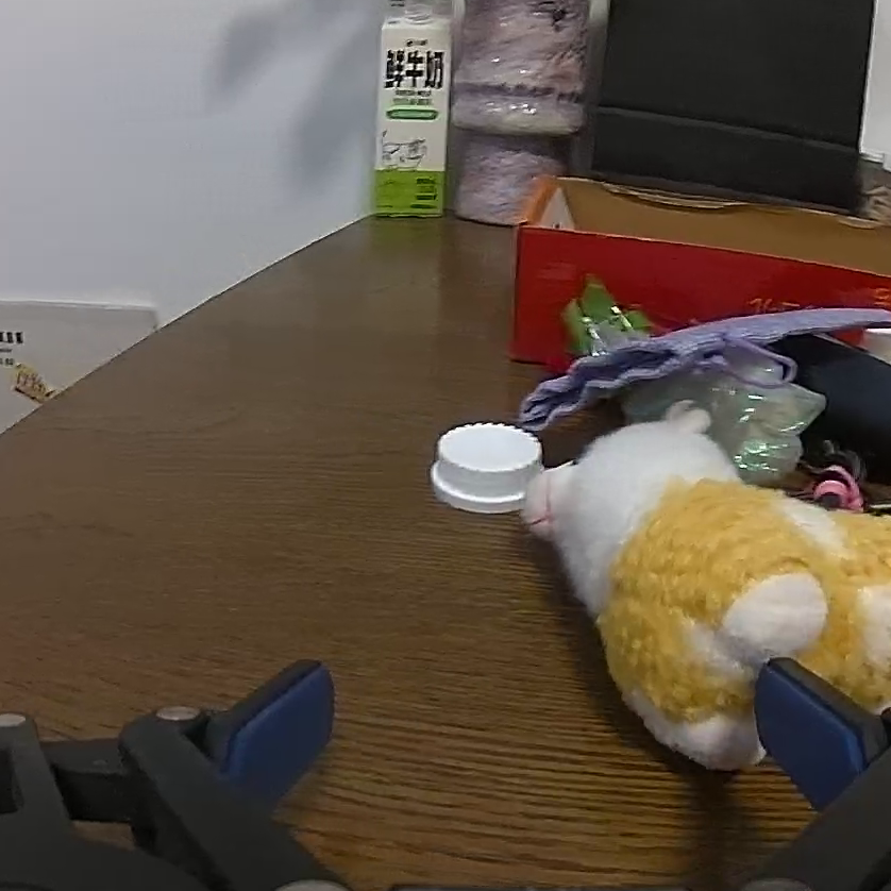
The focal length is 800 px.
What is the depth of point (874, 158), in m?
0.681
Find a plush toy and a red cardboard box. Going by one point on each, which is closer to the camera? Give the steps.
Plush toy: at (703, 576), depth ≈ 16.1 cm
Red cardboard box: at (673, 259), depth ≈ 37.3 cm
Comparison: 16.1 < 37.3
Closer to the camera: plush toy
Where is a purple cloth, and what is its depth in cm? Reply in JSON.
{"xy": [698, 346], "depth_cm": 23.6}
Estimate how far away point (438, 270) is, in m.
0.587
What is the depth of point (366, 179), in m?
0.875
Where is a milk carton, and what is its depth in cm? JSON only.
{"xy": [414, 63], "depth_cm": 71.5}
